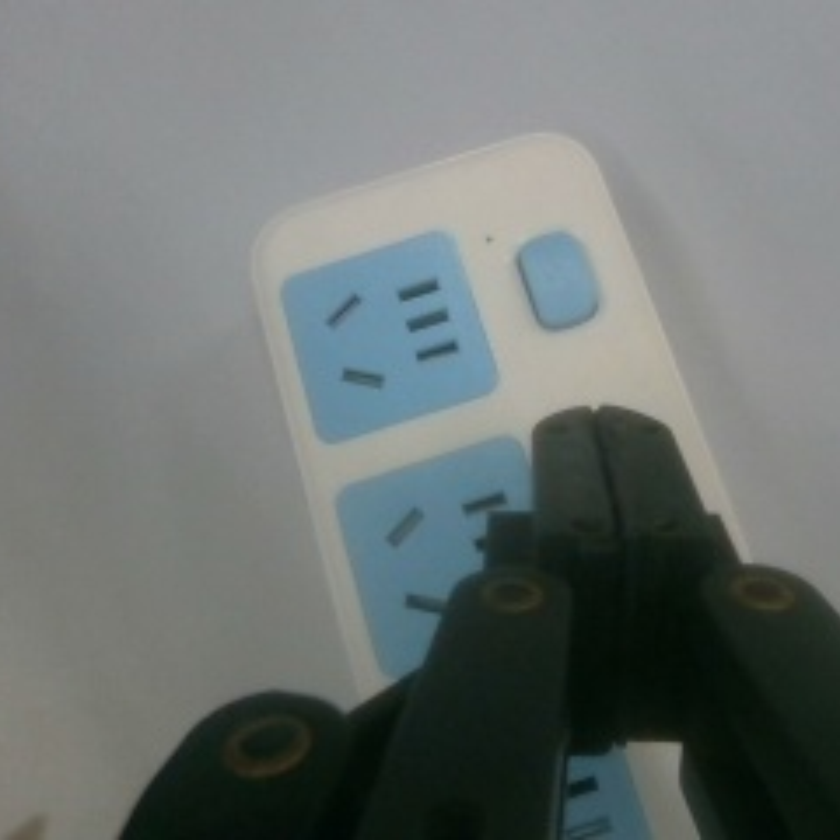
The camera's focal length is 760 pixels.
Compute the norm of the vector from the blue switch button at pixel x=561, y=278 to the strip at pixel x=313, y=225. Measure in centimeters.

4.9 centimeters

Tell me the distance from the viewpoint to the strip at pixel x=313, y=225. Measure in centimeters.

14.8 centimeters

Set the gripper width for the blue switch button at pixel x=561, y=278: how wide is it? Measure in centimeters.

1.3 centimeters

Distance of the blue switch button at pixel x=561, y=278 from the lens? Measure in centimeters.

14.3 centimeters

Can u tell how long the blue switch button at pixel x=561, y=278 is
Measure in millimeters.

19 millimeters

